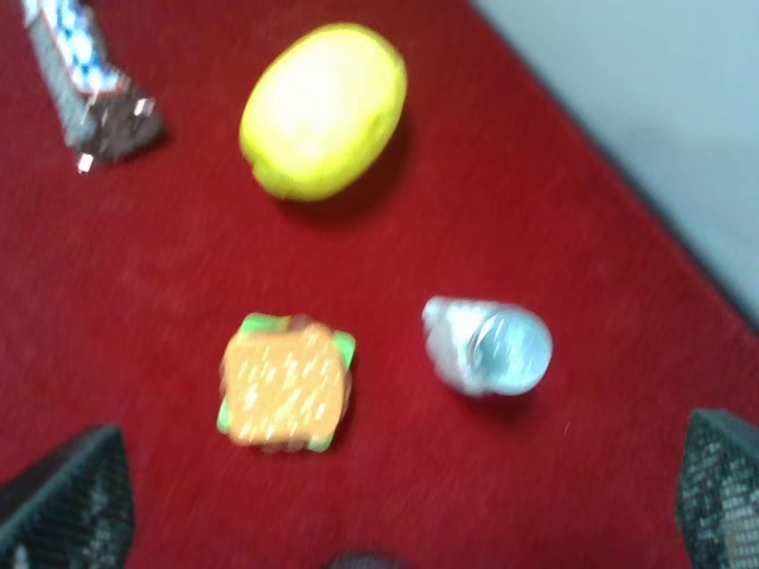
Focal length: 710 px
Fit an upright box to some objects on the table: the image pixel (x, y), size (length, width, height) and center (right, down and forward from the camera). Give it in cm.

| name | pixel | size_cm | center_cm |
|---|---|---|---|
| clear plastic bottle | [478, 347] | [3.8, 3.5, 7.8] | [4.4, 2.5, 32.1] |
| toy hamburger | [285, 384] | [6.3, 5.6, 3.0] | [-4.4, 4.7, 32.9] |

